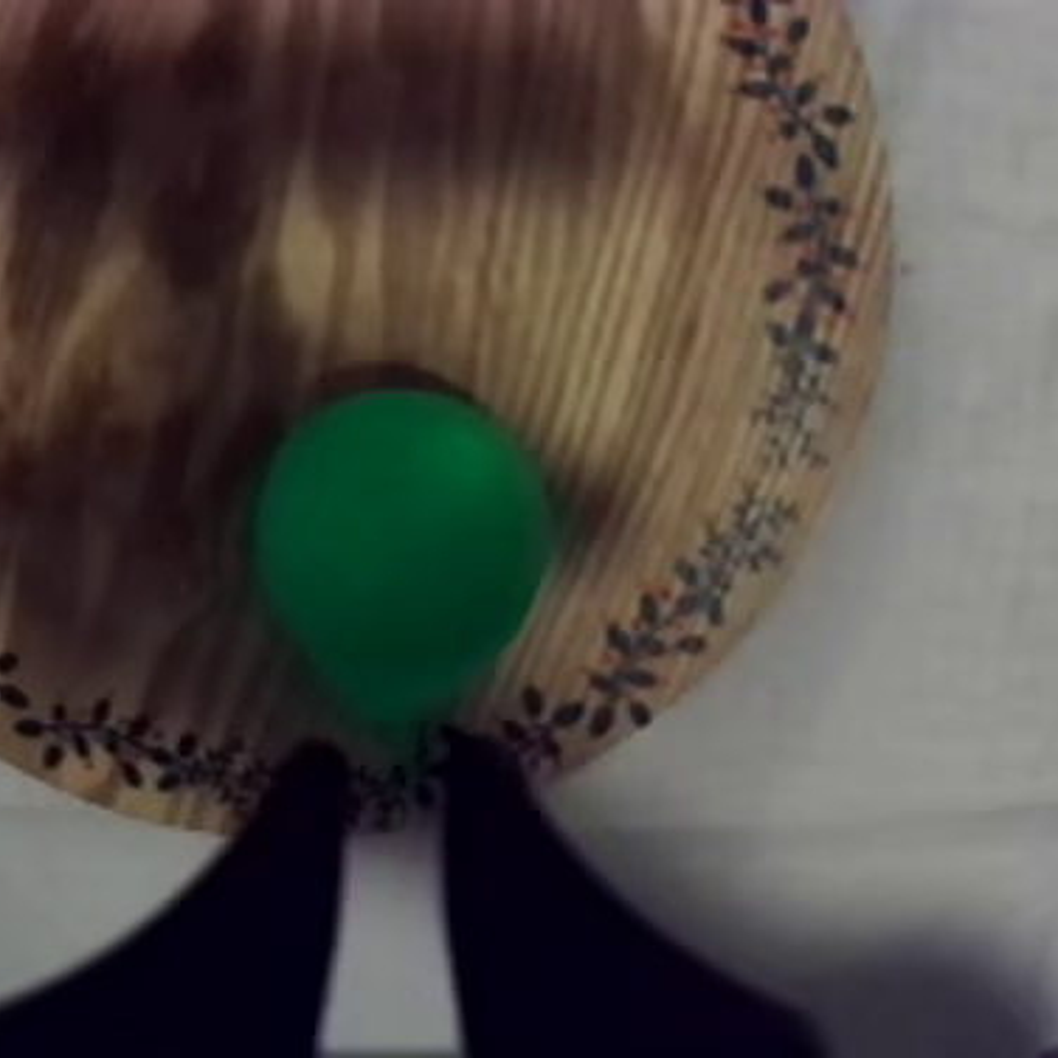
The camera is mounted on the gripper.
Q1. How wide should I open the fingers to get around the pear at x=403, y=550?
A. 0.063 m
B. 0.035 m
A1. A

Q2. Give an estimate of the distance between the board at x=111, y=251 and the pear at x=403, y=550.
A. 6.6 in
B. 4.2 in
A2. B

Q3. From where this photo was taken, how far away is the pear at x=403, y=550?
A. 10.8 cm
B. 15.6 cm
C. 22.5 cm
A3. C

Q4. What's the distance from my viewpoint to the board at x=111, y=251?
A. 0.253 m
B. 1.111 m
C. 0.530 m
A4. A

